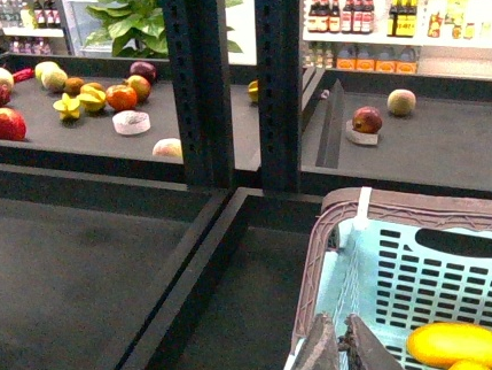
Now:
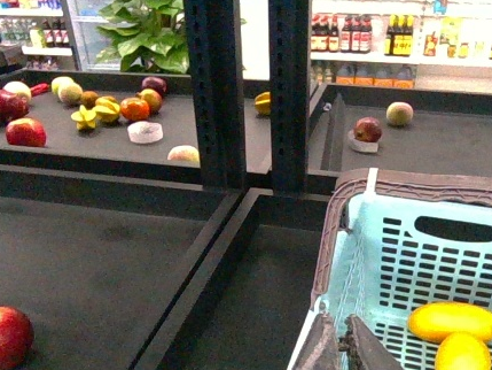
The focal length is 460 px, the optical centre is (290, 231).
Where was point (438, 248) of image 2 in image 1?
[441, 264]
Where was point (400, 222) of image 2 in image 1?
[399, 234]
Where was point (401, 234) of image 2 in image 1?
[401, 248]
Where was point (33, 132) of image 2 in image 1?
[11, 124]
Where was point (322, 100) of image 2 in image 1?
[320, 87]
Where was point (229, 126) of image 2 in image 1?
[215, 121]
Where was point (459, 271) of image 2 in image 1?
[464, 289]
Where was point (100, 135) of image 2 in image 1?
[84, 125]
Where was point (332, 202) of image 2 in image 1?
[317, 228]
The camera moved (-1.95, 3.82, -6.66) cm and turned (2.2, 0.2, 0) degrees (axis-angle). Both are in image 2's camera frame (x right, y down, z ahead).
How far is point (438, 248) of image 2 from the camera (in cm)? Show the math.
In image 1: (441, 264)
Lens distortion: small
Without the rotation = (441, 264) rotated by (-2.2, -0.2, 0) degrees = (440, 282)
Disparity in y = 282 - 248 = 34 px
Pixels from centre = 282 - 231 = 51 px
Depth = (focal length * move down - pixels from centre * move ahead) / disparity = (460 * 3.82 - 51 * (-6.66)) / 34 = (1757.2 - (-339.66)) / 34 = 2096.86 / 34 = 61.7 cm
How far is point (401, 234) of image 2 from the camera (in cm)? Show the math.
In image 1: (401, 248)
Lens distortion: small
Without the rotation = (401, 248) rotated by (-2.2, -0.2, 0) degrees = (400, 266)
Disparity in y = 266 - 234 = 32 px
Pixels from centre = 266 - 231 = 35 px
Depth = (focal length * move down - pixels from centre * move ahead) / disparity = (460 * 3.82 - 35 * (-6.66)) / 32 = (1757.2 - (-233.1)) / 32 = 1990.3 / 32 = 62.2 cm
